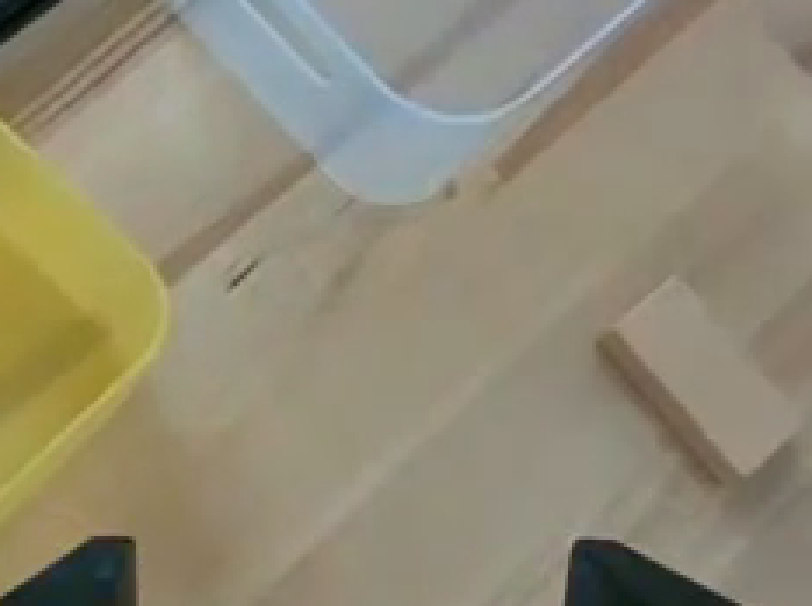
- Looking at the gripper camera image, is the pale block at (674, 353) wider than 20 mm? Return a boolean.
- true
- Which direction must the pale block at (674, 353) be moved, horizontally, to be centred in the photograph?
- left
